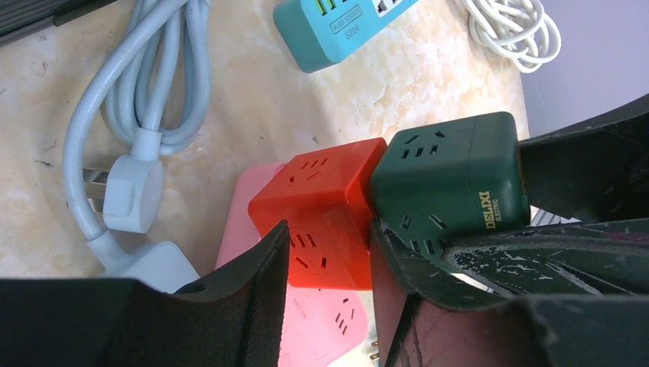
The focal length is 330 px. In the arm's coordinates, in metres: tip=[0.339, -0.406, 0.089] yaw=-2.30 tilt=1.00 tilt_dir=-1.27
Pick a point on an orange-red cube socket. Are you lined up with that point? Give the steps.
Orange-red cube socket: at (316, 194)
Where the gripper would land, going straight down: (330, 226)
Gap right in the image ≈ -0.008 m
Gap up in the image ≈ 0.015 m
Image right, in the arm's axes = (cos(yaw), sin(yaw)) = (cos(-2.30), sin(-2.30)) = (-0.666, -0.746)
Image up, in the arm's axes = (-sin(yaw), cos(yaw)) = (0.746, -0.666)
Move = gap right × image right + gap up × image up = -0.008 × (-0.666, -0.746) + 0.015 × (0.746, -0.666) = (0.017, -0.004) m
New position = tip + move = (0.339, -0.406) + (0.017, -0.004) = (0.356, -0.410) m
Length of the move = √(0.017² + (-0.004)²) = 0.017 m
Lined up (within 0.02 m)? 0.017 < 0.02, so yes
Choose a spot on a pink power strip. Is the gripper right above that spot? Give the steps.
Pink power strip: at (325, 315)
Where the gripper would land, going straight down: (330, 226)
Gap right in the image ≈ 0.036 m
Gap up in the image ≈ -0.071 m
Image right, in the arm's axes = (cos(yaw), sin(yaw)) = (cos(-2.30), sin(-2.30)) = (-0.666, -0.746)
Image up, in the arm's axes = (-sin(yaw), cos(yaw)) = (0.746, -0.666)
Move = gap right × image right + gap up × image up = 0.036 × (-0.666, -0.746) + (-0.071) × (0.746, -0.666) = (-0.077, 0.020) m
New position = tip + move = (0.339, -0.406) + (-0.077, 0.020) = (0.262, -0.386) m
Length of the move = √((-0.077)² + 0.020²) = 0.080 m
Lined up (within 0.02 m)? 0.080 ≥ 0.02, so no
